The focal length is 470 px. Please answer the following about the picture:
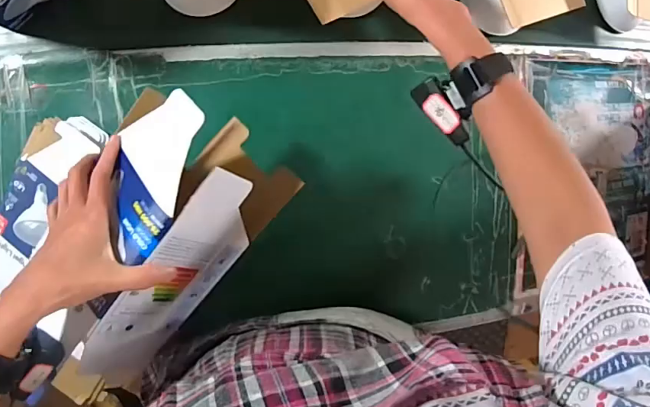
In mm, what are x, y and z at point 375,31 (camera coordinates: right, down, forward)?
(69, -227, 595)

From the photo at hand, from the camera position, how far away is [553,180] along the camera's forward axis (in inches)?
13.40

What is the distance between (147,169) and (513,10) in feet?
1.420

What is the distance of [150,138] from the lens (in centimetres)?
36.5

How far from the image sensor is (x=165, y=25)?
625 millimetres

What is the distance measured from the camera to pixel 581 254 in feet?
0.959

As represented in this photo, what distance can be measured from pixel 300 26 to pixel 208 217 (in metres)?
0.352

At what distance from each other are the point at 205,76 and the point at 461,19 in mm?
322

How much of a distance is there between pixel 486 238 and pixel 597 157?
0.748ft

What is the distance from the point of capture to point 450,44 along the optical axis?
387 mm

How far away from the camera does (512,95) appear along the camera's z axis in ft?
1.206

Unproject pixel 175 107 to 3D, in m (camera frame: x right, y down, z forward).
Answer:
(-0.121, -0.075, 0.360)

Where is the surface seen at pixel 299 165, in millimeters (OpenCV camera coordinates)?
(-32, -50, 606)

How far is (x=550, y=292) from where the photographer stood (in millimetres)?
300

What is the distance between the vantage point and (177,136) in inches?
13.85

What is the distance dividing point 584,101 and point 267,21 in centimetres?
50.6

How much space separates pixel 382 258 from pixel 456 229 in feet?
0.373

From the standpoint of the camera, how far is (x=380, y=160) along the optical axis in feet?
2.017
